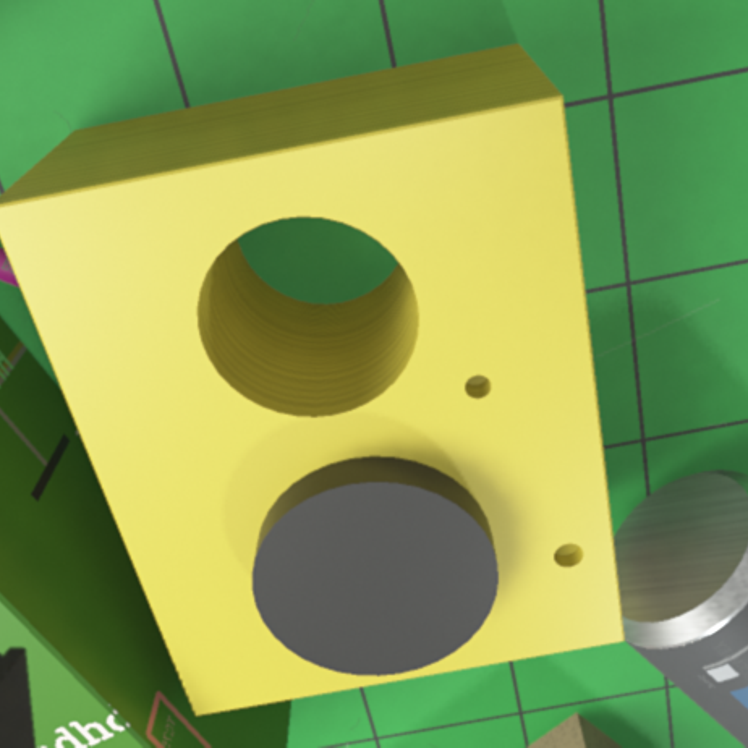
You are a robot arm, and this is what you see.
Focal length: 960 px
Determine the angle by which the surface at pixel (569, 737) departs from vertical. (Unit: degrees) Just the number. 0
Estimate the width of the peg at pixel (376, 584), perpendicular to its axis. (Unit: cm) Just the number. 5.0
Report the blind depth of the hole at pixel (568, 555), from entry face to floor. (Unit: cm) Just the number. 0.4
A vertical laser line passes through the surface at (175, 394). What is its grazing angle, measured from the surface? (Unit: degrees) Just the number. 90
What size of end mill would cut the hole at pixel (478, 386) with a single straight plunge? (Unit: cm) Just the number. 0.5
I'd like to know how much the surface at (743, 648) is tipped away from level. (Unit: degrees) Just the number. 1
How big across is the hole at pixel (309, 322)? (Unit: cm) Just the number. 4.1
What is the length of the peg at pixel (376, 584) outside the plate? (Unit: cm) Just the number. 0.9
